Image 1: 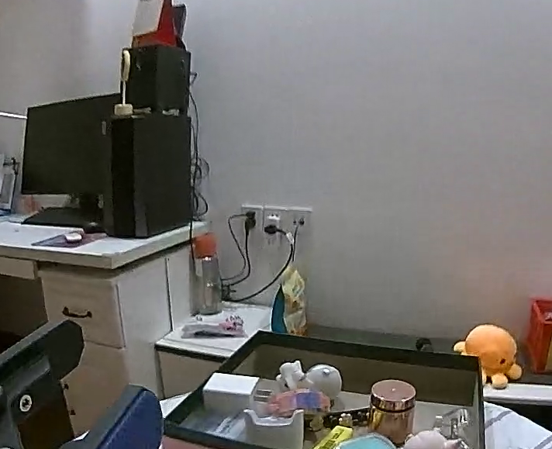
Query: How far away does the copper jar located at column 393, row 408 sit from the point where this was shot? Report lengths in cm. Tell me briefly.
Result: Around 42 centimeters.
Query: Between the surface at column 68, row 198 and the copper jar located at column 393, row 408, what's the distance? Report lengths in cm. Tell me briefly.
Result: Best guess: 173 centimeters.
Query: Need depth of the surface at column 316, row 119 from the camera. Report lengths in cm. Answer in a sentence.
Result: It's 148 centimeters away.
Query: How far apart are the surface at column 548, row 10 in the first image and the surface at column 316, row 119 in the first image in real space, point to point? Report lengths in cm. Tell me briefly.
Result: Close to 81 centimeters.
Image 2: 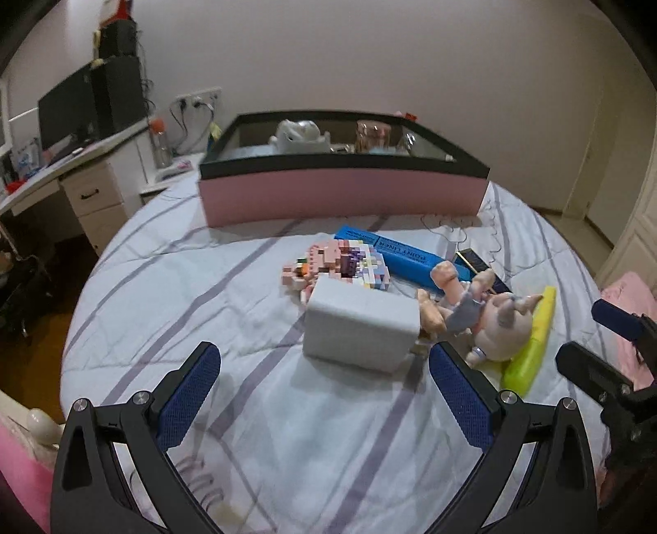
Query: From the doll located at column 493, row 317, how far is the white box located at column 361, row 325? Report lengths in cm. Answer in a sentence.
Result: It's about 7 centimeters.
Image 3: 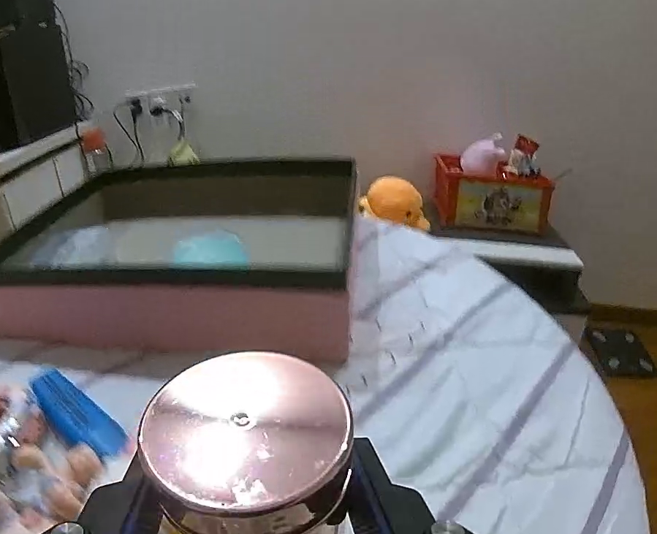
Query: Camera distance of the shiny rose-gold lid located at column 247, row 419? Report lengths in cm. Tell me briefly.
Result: About 8 centimeters from the camera.
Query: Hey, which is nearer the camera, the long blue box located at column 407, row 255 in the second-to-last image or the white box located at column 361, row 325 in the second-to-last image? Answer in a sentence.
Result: The white box is the nearer one.
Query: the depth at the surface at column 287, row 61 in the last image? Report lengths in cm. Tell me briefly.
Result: Roughly 124 centimeters from the viewpoint.
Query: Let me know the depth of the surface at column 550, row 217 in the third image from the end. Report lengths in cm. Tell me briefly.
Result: Maybe 127 centimeters.
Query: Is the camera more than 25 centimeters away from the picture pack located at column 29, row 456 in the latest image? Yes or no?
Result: no
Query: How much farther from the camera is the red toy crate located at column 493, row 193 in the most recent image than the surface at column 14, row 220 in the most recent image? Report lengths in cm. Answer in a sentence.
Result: The gap is 22 centimeters.
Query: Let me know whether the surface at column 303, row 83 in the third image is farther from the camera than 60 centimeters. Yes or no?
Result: yes
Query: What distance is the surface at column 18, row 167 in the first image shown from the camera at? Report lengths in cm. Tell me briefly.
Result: Roughly 198 centimeters.
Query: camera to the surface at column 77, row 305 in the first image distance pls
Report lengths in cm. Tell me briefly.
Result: Somewhere near 123 centimeters.
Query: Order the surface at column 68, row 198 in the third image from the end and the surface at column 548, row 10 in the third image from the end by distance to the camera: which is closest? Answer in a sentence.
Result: The surface at column 548, row 10 in the third image from the end is in front.
